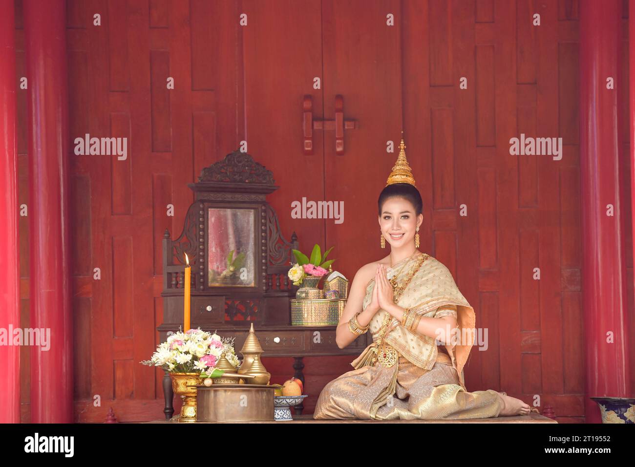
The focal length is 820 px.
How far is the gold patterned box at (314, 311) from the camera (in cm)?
505.5
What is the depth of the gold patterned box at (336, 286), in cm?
516.8
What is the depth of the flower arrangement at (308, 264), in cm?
518.0
